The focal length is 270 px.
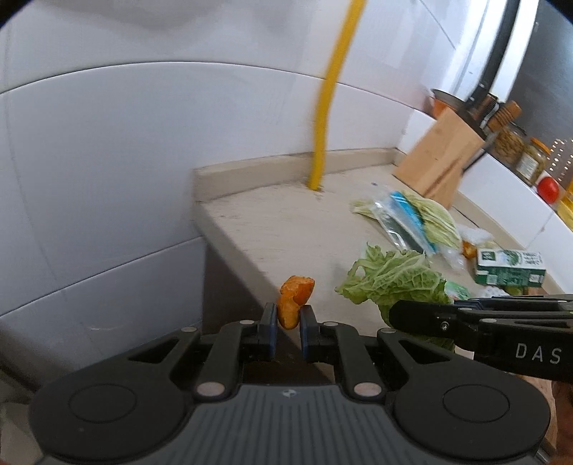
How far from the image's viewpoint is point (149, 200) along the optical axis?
28.0 centimetres

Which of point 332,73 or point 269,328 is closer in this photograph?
point 269,328

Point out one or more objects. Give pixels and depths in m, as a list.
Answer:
- orange peel scrap [292,302]: 0.153 m

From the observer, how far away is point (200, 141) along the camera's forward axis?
0.279 meters

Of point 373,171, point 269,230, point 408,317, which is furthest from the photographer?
point 373,171

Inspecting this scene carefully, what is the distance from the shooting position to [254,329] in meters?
0.103

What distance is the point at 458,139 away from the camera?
44.3 cm

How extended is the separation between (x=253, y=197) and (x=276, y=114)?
0.390 feet

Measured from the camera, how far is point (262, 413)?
1.97 inches

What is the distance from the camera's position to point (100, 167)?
0.210 m

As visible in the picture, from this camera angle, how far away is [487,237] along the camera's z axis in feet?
1.226

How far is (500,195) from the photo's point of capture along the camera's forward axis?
49.2 cm

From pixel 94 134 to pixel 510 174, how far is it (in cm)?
77.0

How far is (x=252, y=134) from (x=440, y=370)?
33.2cm

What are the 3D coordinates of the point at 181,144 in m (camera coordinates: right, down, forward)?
(-0.119, -0.113, 0.263)

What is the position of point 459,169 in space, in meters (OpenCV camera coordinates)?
(0.368, -0.166, 0.470)

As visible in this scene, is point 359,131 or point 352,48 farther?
point 359,131

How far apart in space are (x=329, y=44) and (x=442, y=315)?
35.7cm
